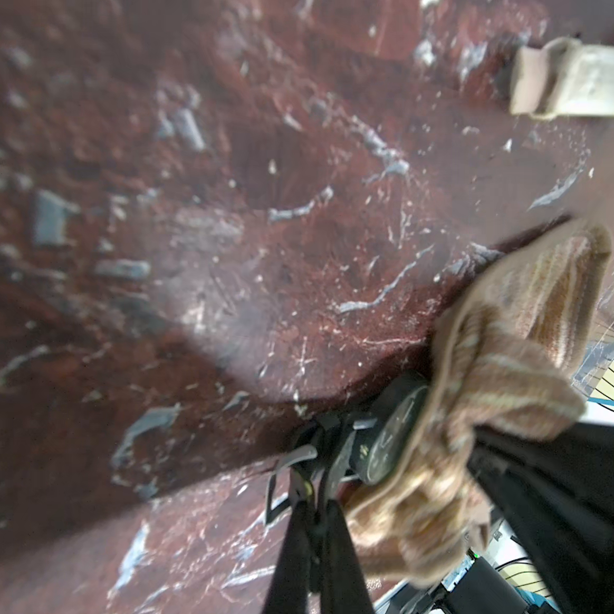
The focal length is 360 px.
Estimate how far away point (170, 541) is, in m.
0.10
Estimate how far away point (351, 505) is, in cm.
13.9
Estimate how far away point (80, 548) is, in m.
0.08
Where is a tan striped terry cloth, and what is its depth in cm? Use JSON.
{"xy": [523, 365], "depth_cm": 12.0}
